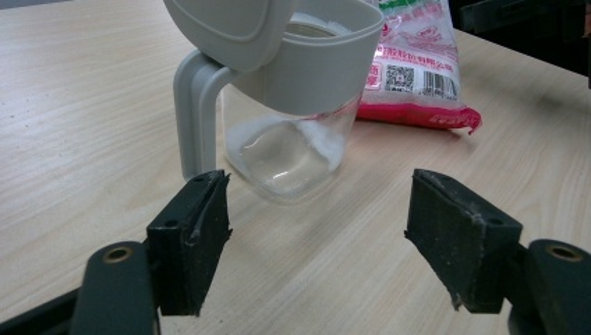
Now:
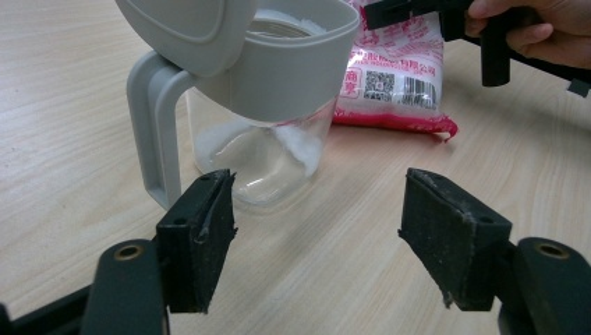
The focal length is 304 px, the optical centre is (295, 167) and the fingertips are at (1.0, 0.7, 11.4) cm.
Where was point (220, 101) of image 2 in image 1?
[254, 96]
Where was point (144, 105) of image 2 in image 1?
[187, 99]
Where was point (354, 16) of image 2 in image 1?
[379, 17]
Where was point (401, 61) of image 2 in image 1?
[419, 57]
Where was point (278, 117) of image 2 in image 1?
[306, 111]
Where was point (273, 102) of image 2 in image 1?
[303, 97]
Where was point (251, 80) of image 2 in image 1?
[284, 76]
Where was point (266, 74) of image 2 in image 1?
[298, 71]
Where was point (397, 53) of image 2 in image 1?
[416, 49]
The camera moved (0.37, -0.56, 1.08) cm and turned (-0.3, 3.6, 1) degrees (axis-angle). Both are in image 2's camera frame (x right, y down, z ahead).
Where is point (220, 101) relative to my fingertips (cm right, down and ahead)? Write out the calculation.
Match in image 1: (254, 96)
Lens distortion: small
With the camera's turn undone = (254, 96) rotated by (0.3, -3.6, -1) degrees = (233, 94)
Parallax in x = 233 − 220 = 13 px
Pixels from centre = 233 − 295 = -62 px
Depth = (focal length × move right − pixels from centre × move ahead) / parallax = (304 × 0.37 − (-62) × 1.08) / 13 = (112.48 − (-66.96)) / 13 = 179.44 / 13 = 13.8 cm
Right of the camera = (x − centre x) × depth / focal length = (220 − 295) × 13.8 / 304 = -3.4 cm
Down from the camera = (y − centre y) × depth / focal length = (101 − 167) × 13.8 / 304 = -3.0 cm
Offset = (right, down, depth) − fingertips = (-3.4, -3.0, 13.8) − (1.0, 0.7, 11.4) = (-4.4, -3.7, 2.4) cm
If I closed now, would that point be between the fingertips? no
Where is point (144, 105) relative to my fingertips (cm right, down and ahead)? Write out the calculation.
Match in image 1: (187, 99)
Lens distortion: small
With the camera's turn undone = (187, 99) rotated by (0.3, -3.6, -1) degrees = (164, 98)
Parallax in x = 164 − 144 = 20 px
Pixels from centre = 164 − 295 = -131 px
Depth = (focal length × move right − pixels from centre × move ahead) / parallax = (304 × 0.37 − (-131) × 1.08) / 20 = (112.48 − (-141.48)) / 20 = 253.96 / 20 = 12.7 cm
Right of the camera = (x − centre x) × depth / focal length = (144 − 295) × 12.7 / 304 = -6.3 cm
Down from the camera = (y − centre y) × depth / focal length = (105 − 167) × 12.7 / 304 = -2.6 cm
Offset = (right, down, depth) − fingertips = (-6.3, -2.6, 12.7) − (1.0, 0.7, 11.4) = (-7.3, -3.3, 1.3) cm
If I closed now, would that point be between the fingertips? no
